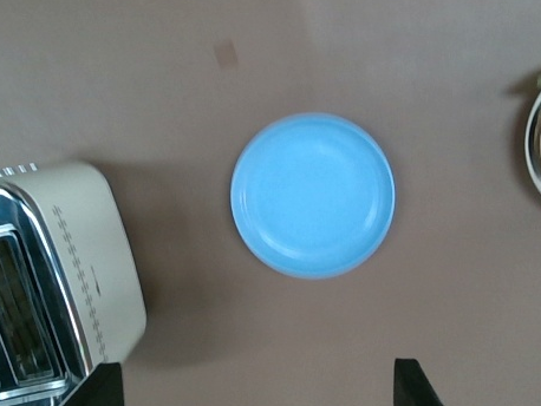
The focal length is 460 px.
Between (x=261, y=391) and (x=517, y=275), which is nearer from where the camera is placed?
(x=517, y=275)

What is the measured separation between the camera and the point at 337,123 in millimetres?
540

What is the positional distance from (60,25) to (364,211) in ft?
1.415

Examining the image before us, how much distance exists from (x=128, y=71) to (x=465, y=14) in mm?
411

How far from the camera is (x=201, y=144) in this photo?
1.876 feet

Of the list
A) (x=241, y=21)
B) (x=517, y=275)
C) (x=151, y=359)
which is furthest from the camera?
(x=151, y=359)

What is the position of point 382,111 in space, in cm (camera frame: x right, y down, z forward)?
(13.7, -11.2, 55.4)

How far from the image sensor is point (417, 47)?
0.539 meters

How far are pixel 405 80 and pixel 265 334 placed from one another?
1.223ft

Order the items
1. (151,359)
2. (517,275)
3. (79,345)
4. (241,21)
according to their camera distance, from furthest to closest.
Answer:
(151,359) → (517,275) → (241,21) → (79,345)

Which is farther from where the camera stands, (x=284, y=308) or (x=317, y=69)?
(x=284, y=308)

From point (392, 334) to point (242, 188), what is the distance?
0.280 m

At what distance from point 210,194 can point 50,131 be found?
21.3 cm

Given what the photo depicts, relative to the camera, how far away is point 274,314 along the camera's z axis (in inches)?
23.94

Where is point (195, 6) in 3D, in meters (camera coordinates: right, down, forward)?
(-0.089, -0.233, 0.542)

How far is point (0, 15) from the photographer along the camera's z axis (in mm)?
555

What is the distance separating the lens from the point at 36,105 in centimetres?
57.2

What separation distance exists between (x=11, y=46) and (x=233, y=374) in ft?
1.648

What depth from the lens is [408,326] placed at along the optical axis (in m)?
0.603

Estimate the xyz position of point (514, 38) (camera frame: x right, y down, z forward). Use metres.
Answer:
(0.294, -0.199, 0.532)

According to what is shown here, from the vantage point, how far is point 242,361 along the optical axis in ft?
2.043

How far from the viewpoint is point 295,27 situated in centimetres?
54.1

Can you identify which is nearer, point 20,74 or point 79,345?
point 79,345
